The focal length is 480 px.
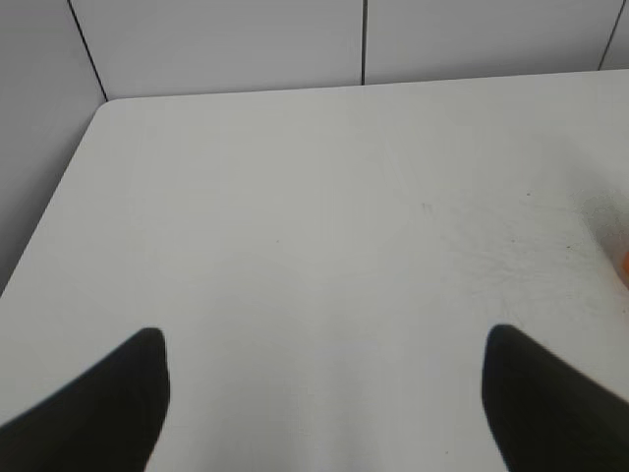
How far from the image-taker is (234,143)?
2.013ft

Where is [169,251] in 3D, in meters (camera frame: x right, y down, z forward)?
(-0.145, 0.028, 0.475)

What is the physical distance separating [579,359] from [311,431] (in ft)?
0.719

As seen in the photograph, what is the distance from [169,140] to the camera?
2.031 ft

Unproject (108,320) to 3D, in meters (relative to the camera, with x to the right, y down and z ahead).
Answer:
(-0.179, 0.083, 0.416)

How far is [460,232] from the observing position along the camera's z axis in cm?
49.2

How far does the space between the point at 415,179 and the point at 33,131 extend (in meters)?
0.438

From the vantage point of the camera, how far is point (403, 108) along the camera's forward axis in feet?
2.170

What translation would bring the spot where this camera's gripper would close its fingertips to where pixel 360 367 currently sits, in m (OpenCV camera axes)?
(0.032, 0.083, 0.264)

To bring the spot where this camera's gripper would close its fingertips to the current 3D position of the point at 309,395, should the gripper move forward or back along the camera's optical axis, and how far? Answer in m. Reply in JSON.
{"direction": "forward", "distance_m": 0.246}

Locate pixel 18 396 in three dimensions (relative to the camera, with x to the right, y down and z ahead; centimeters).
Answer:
(-22.3, 13.0, 36.3)

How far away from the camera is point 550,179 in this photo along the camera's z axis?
54.2 centimetres

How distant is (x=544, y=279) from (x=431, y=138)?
0.777 feet

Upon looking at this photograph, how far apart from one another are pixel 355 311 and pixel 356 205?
5.52 inches

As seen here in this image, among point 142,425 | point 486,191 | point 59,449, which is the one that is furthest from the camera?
point 486,191

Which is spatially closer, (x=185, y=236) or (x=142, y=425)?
(x=142, y=425)

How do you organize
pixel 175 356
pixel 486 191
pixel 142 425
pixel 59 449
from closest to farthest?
pixel 59 449, pixel 142 425, pixel 175 356, pixel 486 191

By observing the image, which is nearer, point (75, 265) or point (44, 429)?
point (44, 429)

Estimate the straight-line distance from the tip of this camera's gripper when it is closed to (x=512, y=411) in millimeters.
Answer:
43

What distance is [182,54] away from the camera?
665 mm

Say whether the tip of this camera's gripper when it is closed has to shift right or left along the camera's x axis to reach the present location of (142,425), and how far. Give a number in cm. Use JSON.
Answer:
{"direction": "left", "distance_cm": 4.0}

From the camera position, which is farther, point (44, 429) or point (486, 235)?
point (486, 235)

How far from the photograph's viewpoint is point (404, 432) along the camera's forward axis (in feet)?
1.138

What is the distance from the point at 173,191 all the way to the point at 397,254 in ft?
0.849

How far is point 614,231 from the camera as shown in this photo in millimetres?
481

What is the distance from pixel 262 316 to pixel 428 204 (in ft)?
0.728

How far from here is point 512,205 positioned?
1.693 ft
